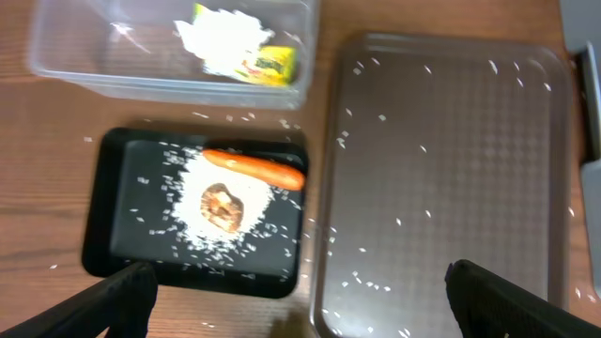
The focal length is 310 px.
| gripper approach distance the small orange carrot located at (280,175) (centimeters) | 26.6 |
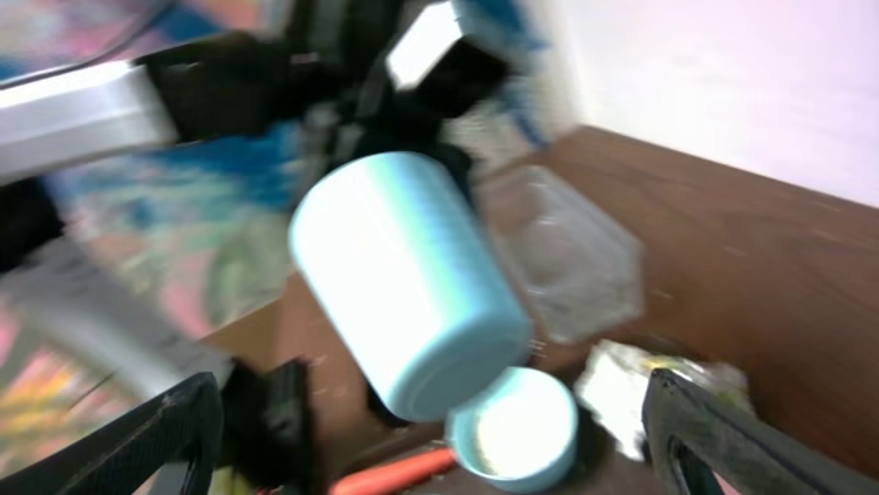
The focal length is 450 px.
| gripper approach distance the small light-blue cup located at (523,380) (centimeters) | 29.3 |
